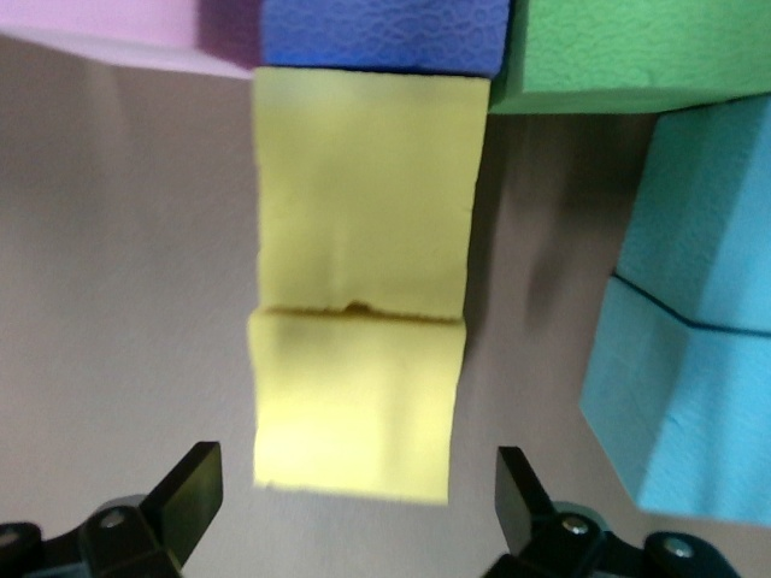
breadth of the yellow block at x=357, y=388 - 58 millimetres
